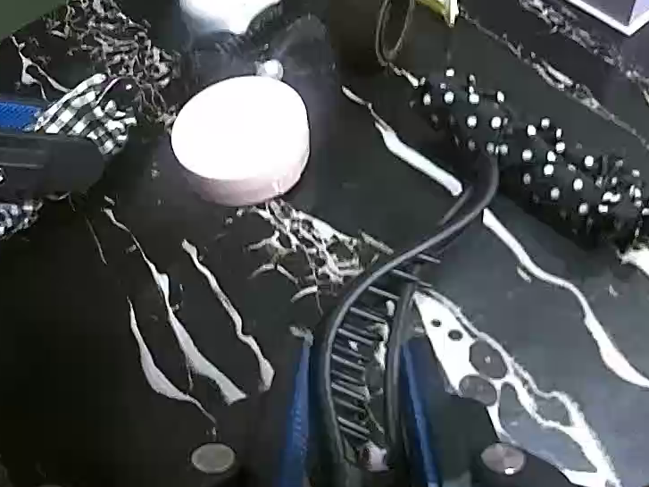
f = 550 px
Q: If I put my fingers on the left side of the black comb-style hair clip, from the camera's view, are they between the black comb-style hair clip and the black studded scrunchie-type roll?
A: No.
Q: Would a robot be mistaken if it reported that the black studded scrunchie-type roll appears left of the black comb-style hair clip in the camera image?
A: Yes.
